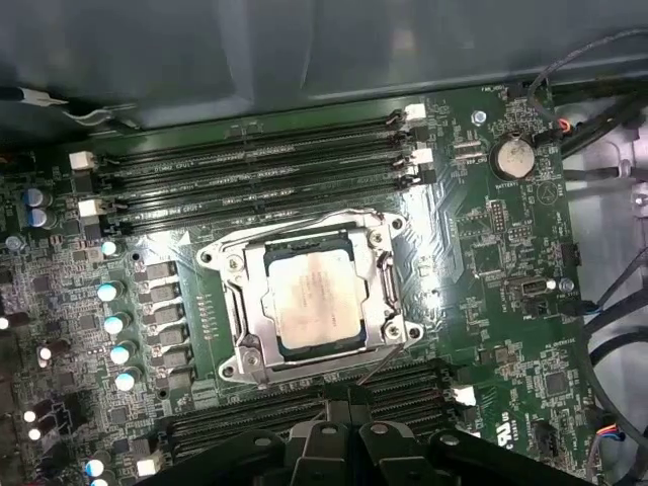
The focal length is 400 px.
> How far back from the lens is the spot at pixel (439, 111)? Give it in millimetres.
205
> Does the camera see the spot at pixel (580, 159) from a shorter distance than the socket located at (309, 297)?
No
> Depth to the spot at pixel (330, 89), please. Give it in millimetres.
183
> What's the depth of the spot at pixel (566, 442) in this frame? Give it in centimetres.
22
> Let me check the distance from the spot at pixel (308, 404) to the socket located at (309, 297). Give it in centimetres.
5
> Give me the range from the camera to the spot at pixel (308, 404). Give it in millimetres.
198
